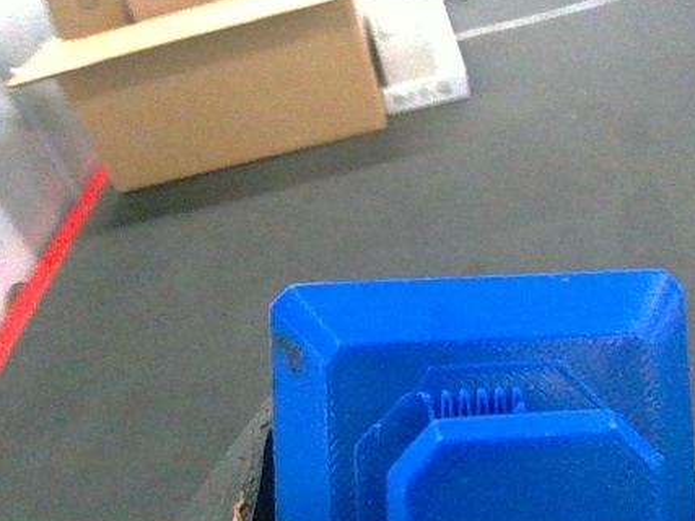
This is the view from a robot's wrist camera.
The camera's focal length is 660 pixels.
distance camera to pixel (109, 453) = 64.4 cm
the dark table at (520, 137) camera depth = 92.8 cm
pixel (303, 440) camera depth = 7.0 cm
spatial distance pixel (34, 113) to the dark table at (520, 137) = 79.2 cm
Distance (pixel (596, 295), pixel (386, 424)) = 2.8 cm
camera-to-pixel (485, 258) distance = 72.0 cm
